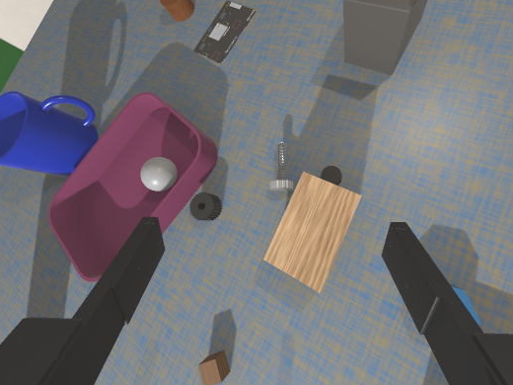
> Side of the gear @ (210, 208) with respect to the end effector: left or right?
left
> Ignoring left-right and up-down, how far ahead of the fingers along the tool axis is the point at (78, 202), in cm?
20.1 cm
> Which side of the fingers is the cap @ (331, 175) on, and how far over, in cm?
right by 5.9 cm
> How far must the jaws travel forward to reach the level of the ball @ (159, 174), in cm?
16.3 cm
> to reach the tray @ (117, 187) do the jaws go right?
no
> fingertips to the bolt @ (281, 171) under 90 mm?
no
